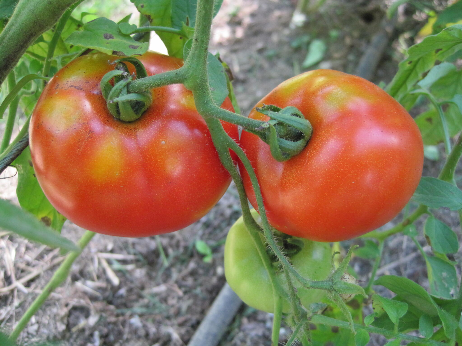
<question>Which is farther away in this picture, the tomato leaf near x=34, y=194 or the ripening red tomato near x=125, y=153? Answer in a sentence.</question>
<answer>Of the tomato leaf near x=34, y=194 and the ripening red tomato near x=125, y=153, the one farther from the camera is the tomato leaf.</answer>
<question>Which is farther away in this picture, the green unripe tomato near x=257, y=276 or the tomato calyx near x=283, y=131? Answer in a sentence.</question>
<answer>Of the green unripe tomato near x=257, y=276 and the tomato calyx near x=283, y=131, the one farther from the camera is the green unripe tomato.</answer>
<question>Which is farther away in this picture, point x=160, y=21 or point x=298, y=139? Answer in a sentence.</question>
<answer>Of point x=160, y=21 and point x=298, y=139, the one farther from the camera is point x=160, y=21.</answer>
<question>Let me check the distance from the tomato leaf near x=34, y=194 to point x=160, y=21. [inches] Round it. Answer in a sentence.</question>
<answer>distance from the tomato leaf near x=34, y=194 to point x=160, y=21 is roughly 4 inches</answer>
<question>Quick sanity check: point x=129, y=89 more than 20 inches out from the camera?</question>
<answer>No</answer>
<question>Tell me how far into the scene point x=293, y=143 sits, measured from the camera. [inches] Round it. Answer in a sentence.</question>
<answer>The distance between the lens and point x=293, y=143 is 8 inches.</answer>
